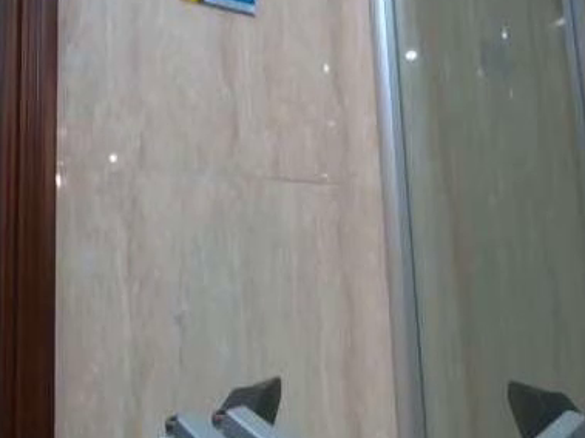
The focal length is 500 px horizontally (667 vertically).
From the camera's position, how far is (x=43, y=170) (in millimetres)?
679

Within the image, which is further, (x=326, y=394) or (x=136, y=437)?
(x=326, y=394)

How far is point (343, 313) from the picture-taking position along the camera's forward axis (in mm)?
816

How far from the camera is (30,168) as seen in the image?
2.216ft

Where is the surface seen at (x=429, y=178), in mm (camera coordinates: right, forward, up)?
(229, 811, 53)

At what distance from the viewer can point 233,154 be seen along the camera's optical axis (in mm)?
790

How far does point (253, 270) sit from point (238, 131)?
0.534ft

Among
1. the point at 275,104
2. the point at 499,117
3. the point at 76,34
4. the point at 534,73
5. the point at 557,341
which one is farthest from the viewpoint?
the point at 275,104

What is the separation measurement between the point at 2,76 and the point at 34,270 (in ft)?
0.628

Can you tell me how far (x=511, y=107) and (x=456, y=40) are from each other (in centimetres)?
15.4

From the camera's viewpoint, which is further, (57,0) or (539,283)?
(57,0)

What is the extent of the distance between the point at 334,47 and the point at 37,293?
0.533m

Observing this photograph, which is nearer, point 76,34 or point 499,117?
point 499,117

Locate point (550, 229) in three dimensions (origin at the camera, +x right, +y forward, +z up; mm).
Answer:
(324, 589, -8)

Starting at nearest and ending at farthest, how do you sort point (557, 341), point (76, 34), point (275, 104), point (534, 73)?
1. point (557, 341)
2. point (534, 73)
3. point (76, 34)
4. point (275, 104)

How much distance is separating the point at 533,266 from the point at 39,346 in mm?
610

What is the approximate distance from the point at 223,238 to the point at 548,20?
0.502 metres

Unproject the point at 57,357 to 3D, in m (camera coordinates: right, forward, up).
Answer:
(-0.281, 0.665, -0.126)

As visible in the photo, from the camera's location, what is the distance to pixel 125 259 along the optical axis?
0.711 meters

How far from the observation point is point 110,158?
0.726m

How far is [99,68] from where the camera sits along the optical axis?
29.13 inches

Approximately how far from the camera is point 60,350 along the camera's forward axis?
0.668 m

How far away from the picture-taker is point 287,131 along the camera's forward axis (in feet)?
2.727
